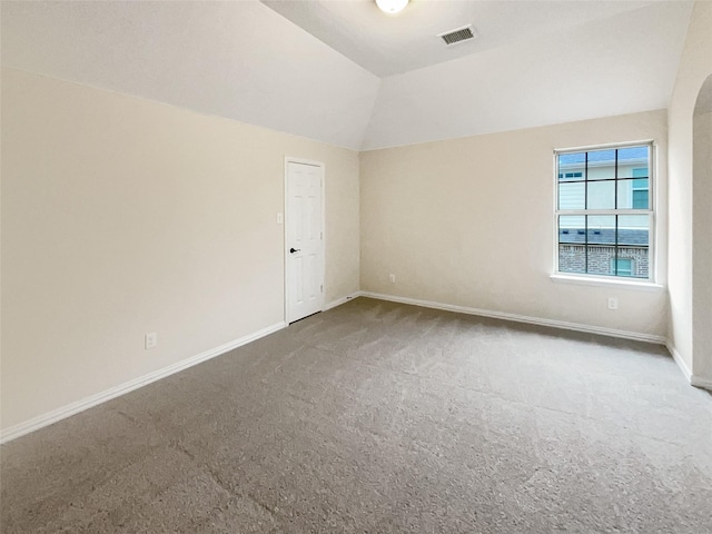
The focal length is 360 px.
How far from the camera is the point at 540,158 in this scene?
164 inches

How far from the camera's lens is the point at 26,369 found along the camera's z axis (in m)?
2.29

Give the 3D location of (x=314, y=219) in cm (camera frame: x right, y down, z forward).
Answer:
(-56, -63, 477)

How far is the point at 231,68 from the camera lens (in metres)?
3.03

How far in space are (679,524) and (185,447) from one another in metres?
2.44

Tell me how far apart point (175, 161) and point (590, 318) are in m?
4.56

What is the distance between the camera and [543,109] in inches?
155

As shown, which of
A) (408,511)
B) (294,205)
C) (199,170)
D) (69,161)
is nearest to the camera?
(408,511)

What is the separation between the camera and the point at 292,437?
2186 mm

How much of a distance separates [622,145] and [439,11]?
98.6 inches

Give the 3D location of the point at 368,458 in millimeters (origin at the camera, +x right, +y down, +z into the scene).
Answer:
(71, 1059, 1974)

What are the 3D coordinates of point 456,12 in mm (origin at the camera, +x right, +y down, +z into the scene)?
(774, -1955, 2750)

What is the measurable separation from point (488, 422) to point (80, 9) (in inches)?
141

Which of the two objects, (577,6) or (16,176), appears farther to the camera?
(577,6)

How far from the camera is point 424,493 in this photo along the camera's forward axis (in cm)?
172

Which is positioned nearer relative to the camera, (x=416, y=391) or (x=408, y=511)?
(x=408, y=511)

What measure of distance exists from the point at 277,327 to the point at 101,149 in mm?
2431

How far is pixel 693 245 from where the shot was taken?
2.76 meters

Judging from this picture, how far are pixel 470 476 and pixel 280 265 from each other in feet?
9.94

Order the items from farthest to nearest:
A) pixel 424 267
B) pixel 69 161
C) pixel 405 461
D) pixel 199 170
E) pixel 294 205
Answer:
1. pixel 424 267
2. pixel 294 205
3. pixel 199 170
4. pixel 69 161
5. pixel 405 461

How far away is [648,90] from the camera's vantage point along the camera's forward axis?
134 inches

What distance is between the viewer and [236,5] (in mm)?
2559

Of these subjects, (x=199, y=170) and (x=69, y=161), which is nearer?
(x=69, y=161)
